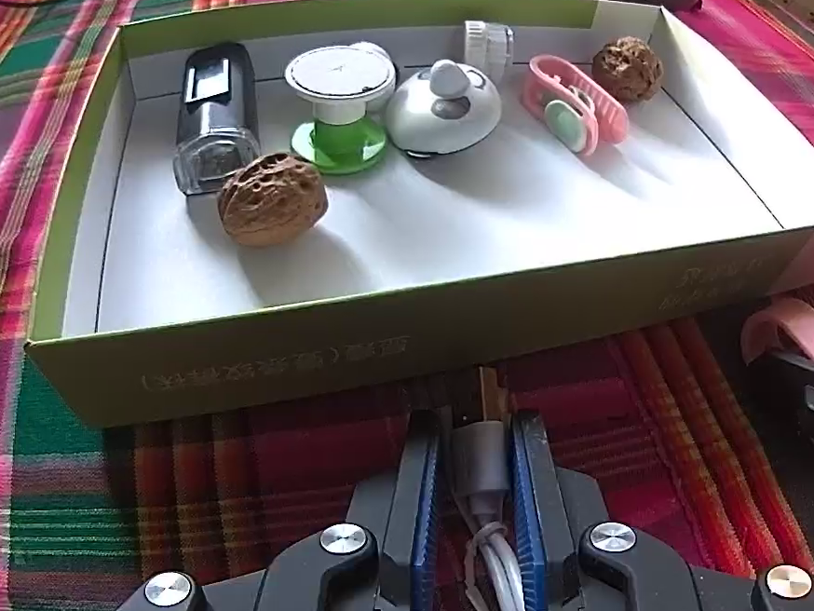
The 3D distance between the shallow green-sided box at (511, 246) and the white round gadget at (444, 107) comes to 0.052 m.
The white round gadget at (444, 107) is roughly 0.039 m across.
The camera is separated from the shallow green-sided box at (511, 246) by 0.172 m.
